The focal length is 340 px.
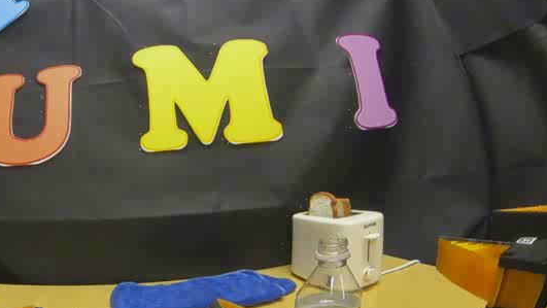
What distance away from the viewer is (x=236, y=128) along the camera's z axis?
78.9cm

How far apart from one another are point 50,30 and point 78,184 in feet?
1.742

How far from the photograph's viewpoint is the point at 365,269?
23.31 inches

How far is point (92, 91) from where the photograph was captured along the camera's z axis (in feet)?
2.332

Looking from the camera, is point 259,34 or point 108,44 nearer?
point 108,44

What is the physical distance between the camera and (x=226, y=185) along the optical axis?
2.477ft

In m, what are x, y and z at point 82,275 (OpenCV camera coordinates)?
(-0.415, 0.327, 0.615)

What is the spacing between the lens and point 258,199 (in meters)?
0.771

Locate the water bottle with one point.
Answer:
(328, 295)

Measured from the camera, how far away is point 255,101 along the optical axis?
32.10 inches

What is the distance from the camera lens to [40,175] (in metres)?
0.625

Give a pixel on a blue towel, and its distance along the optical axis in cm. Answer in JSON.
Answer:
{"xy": [198, 295], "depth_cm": 55.0}

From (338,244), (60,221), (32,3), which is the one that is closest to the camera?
(338,244)

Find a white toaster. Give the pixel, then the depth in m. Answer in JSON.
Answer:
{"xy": [311, 231], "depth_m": 0.685}

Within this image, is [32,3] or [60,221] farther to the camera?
[32,3]

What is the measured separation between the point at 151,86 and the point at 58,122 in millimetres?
258

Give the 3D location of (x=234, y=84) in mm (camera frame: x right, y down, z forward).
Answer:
(-89, -193, 809)

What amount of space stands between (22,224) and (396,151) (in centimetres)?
98.0

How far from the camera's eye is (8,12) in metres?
0.693

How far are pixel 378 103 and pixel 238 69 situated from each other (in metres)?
0.388
